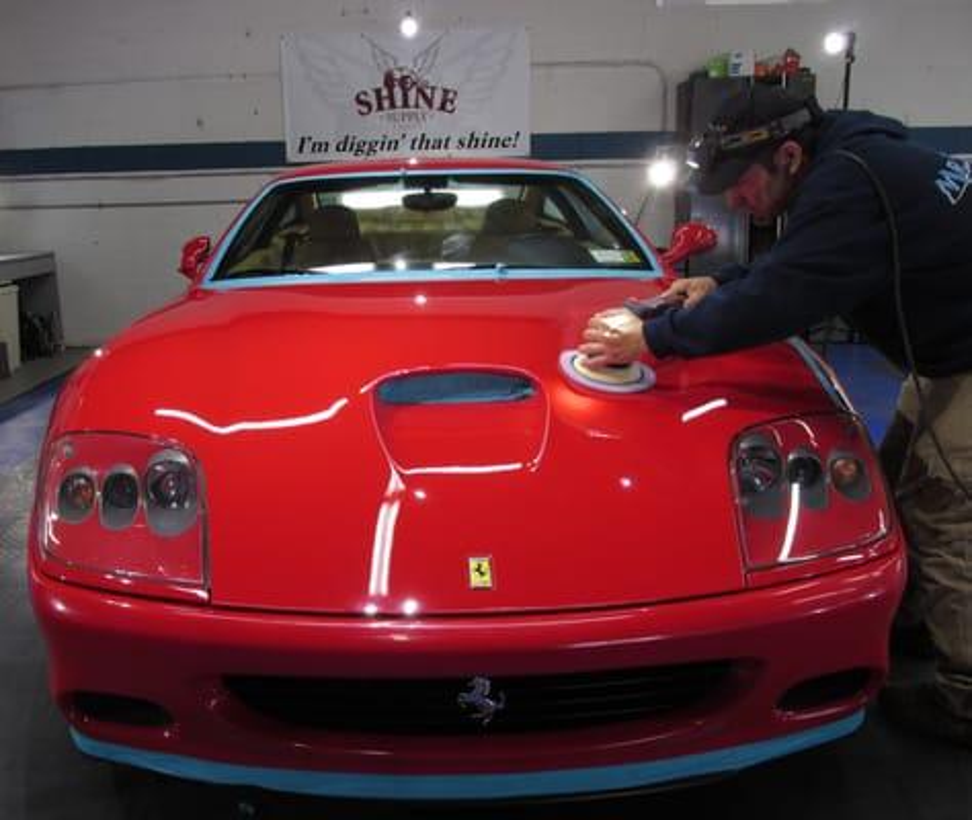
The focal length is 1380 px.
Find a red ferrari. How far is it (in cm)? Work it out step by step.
Location: (448, 511)
Endpoints: (42, 468), (903, 560)
Size in pixels = √((903 − 42)² + (560 − 468)²) = 866 px
Actual size ≈ 179.4 cm
Distance from the camera = focal length × actual size / size in pixels = 1380 × 179.4 / 866 = 285.9 cm
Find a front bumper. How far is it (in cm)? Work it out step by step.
Location: (468, 648)
Endpoints: (56, 698), (880, 673)
Size in pixels = √((880 − 56)² + (698 − 673)²) = 824 px
Actual size ≈ 164.0 cm
Distance from the camera = focal length × actual size / size in pixels = 1380 × 164.0 / 824 = 274.7 cm
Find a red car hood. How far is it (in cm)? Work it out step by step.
Location: (439, 466)
Endpoints: (58, 411), (821, 411)
Size in pixels = 821 − 58 = 763 px
Actual size ≈ 164.1 cm
Distance from the camera = focal length × actual size / size in pixels = 1380 × 164.1 / 763 = 296.8 cm
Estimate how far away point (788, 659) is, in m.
2.764
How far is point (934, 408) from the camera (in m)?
3.467
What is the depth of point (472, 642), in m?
2.625
